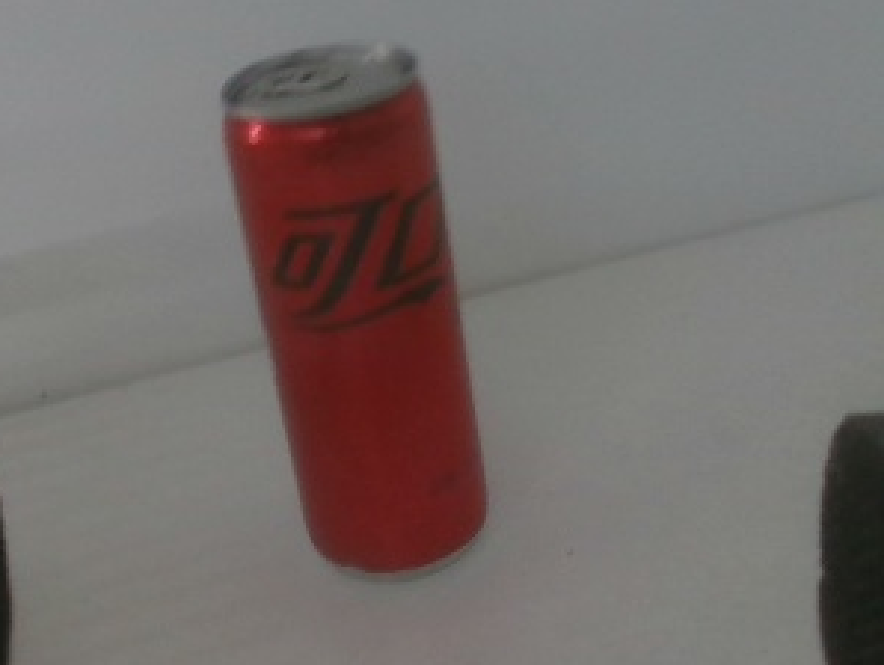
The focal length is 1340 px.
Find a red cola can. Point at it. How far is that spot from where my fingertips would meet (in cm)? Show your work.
Where the fingertips would meet: pixel (411, 535), depth ≈ 11.9 cm
Red cola can: pixel (327, 111), depth ≈ 34.3 cm
Ahead = object depth - fingertip depth = 34.3 - 11.9 = 22.4 cm
Right of the fingertips ≈ -1.4 cm
Down from the fingertips ≈ -5.0 cm
Straight-line distance = √(ahead² + right² + down²) = √(22.4² + (-1.4)² + (-5.0)²) = 23.0 cm
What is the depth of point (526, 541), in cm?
41.8
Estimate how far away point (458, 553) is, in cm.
41.1
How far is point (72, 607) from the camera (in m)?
0.427
